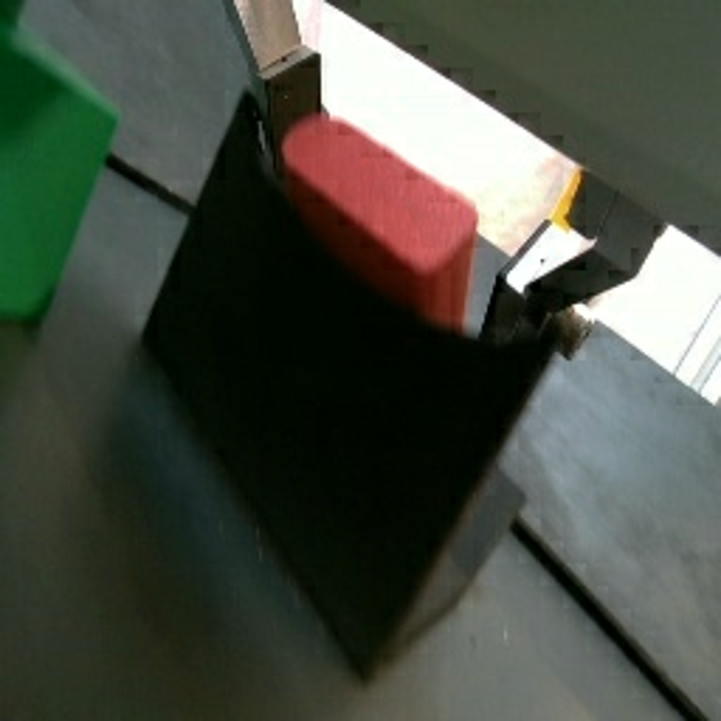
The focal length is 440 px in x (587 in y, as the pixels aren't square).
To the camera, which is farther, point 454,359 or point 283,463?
point 283,463

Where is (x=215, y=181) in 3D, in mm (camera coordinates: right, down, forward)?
(-47, -47, 151)

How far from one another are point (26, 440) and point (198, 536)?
0.038 metres

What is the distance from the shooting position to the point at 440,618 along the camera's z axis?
140mm

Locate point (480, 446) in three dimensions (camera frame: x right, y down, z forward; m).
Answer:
(0.029, 0.014, 0.099)

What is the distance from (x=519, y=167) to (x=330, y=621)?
54.1 cm

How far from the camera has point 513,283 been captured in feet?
0.297

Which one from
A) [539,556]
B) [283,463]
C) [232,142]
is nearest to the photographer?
[283,463]

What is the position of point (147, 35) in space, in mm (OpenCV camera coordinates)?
(-168, -203, 359)

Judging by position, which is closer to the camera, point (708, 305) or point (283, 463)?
point (283, 463)

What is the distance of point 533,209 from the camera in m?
0.542

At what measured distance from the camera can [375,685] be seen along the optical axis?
10.2 centimetres

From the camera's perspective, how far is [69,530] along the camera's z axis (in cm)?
8.0

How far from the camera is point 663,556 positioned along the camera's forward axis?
0.942ft

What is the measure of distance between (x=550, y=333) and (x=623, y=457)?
0.979 ft

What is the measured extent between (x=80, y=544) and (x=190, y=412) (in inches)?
2.49

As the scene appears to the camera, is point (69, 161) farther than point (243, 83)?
No

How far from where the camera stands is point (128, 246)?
22.0 cm

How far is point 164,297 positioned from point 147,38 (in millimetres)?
291

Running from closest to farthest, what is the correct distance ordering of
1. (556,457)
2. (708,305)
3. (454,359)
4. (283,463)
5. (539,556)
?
1. (454,359)
2. (283,463)
3. (539,556)
4. (556,457)
5. (708,305)

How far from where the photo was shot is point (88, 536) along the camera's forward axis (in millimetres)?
82

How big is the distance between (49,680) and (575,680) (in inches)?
7.49

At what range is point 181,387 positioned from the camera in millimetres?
147
